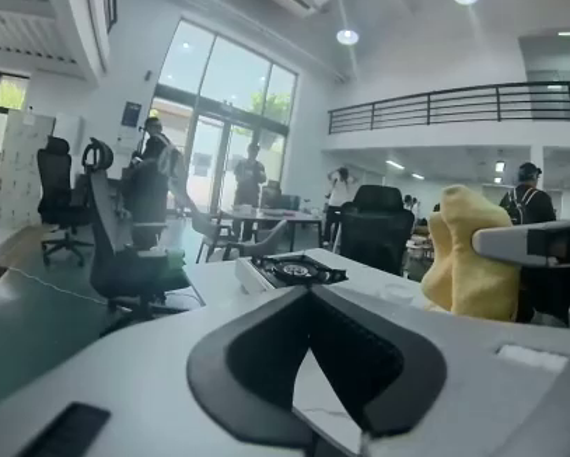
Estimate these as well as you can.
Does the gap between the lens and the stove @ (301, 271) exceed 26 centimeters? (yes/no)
yes

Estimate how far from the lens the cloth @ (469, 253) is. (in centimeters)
16.1

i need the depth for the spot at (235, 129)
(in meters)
4.550

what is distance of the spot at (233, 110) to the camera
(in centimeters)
436.9

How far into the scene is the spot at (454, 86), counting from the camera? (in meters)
2.920

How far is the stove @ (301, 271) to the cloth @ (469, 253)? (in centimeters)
48.6

